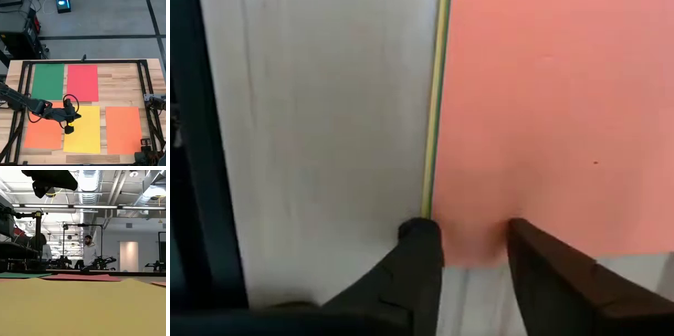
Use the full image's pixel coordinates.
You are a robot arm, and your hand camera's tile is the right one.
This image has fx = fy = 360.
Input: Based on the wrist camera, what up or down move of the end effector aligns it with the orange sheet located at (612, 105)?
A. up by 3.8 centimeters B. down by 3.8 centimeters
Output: A
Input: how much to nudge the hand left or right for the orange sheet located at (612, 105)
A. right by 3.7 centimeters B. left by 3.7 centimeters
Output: A
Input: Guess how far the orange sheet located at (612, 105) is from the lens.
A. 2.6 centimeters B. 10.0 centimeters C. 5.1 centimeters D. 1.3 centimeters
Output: B
